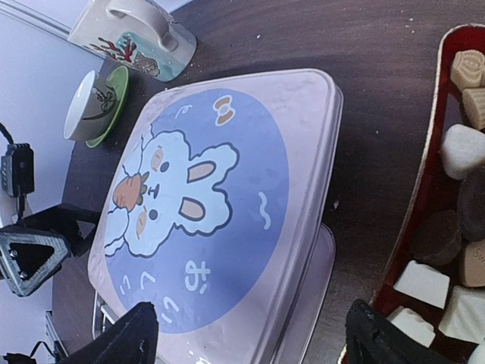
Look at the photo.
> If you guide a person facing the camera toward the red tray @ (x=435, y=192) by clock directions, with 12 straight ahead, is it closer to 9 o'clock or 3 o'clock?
9 o'clock
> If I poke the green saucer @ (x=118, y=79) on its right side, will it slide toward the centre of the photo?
no
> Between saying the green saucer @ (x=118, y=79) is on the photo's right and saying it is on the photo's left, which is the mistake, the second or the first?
the first
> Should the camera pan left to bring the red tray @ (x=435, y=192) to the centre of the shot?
no
